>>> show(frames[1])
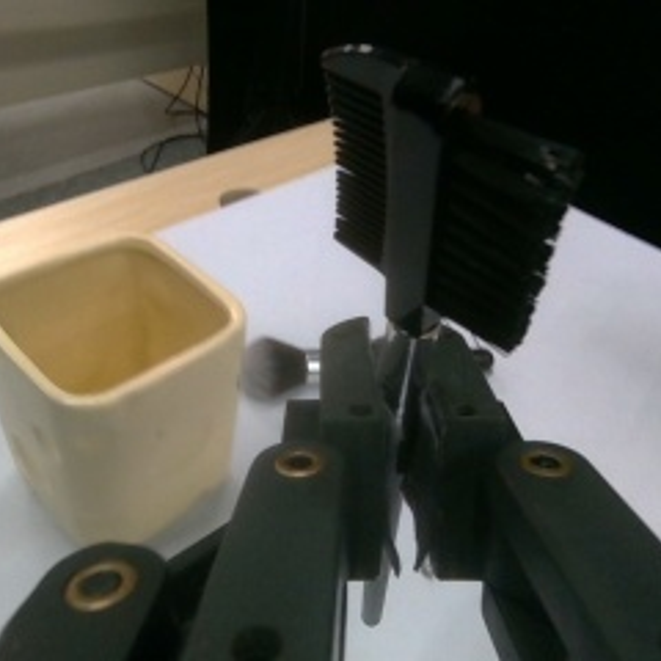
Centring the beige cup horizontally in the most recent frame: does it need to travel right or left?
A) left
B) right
B) right
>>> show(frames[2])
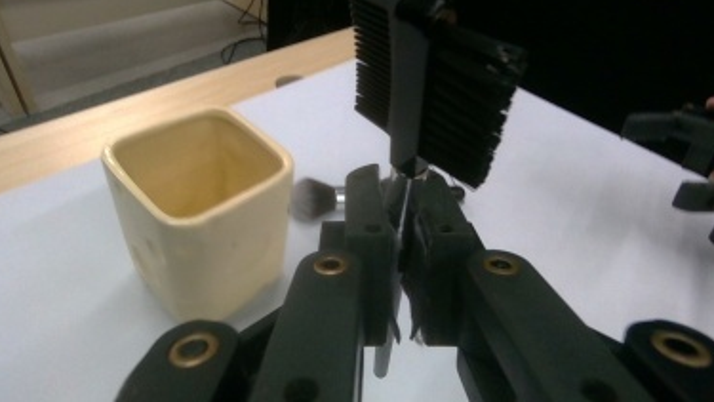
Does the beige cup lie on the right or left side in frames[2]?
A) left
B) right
A) left
